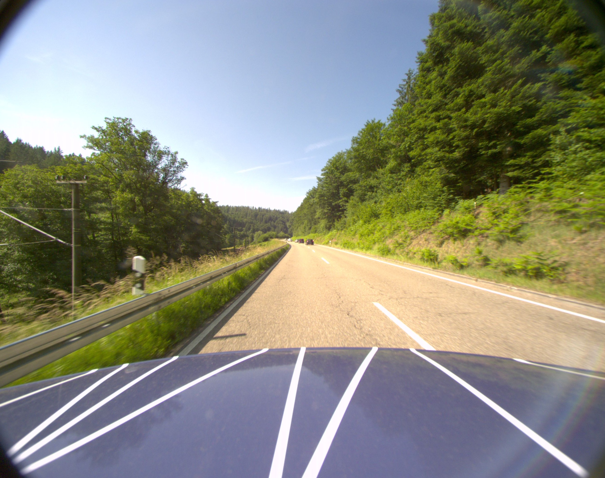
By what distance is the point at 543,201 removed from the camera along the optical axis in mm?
7088

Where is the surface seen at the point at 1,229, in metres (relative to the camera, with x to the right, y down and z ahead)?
(-34.04, -1.30, 23.96)

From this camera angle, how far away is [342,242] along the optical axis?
2986 centimetres

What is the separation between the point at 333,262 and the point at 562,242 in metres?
9.56

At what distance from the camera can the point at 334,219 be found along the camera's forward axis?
200 ft

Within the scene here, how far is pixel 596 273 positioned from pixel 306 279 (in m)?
7.60

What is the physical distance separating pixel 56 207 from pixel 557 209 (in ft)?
162

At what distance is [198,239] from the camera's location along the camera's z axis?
57901mm

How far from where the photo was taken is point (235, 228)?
42.6 meters

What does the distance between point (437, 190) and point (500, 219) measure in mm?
6323

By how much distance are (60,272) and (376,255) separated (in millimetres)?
34553

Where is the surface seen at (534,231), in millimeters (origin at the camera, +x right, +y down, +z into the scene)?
(7633, -324, 7026)

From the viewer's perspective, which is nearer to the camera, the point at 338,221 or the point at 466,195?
the point at 466,195

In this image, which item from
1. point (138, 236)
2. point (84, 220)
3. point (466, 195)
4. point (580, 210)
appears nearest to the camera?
point (580, 210)

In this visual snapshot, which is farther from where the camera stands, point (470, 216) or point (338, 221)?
point (338, 221)

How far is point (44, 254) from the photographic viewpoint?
78.6 ft

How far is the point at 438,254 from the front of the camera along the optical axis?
1033 cm

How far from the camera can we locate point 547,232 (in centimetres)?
650

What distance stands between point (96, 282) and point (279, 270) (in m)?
30.7

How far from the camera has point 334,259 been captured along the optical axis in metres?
15.9

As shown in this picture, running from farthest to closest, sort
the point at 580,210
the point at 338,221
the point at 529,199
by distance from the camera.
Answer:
1. the point at 338,221
2. the point at 529,199
3. the point at 580,210

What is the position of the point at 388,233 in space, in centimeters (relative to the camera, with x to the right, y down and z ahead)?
(737, -69, 1858)

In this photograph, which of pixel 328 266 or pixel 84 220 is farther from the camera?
pixel 84 220
